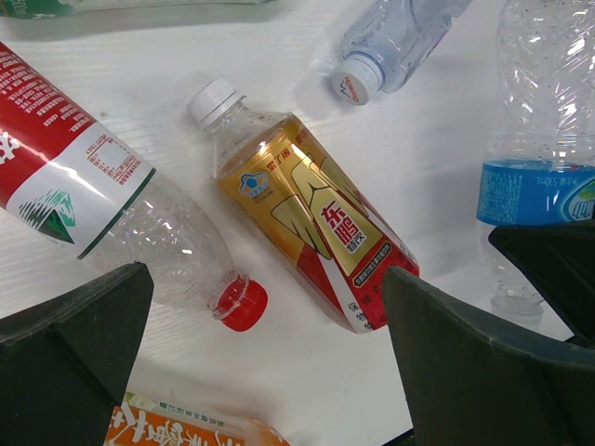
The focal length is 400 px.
The depth at the surface at (269, 310) is 29.3 centimetres.
From where the picture was taken, the surface at (85, 253) is about 18.9 centimetres away.
Between the gold-label bottle seen at (315, 223) and the red-capped bottle seen at (64, 176), the nearer to the camera turns out to be the red-capped bottle.
The distance separating the gold-label bottle seen at (315, 223) and the red-capped bottle seen at (64, 176) is roughly 13.0 centimetres.
From the look of it, the surface at (388, 135) is 33.6 centimetres from the camera.
The distance from the camera to the surface at (314, 217) exceeds that to the surface at (574, 388) by 17.7 centimetres.
The direct distance between the surface at (388, 135) and the surface at (269, 310) works out to 17.2 centimetres.
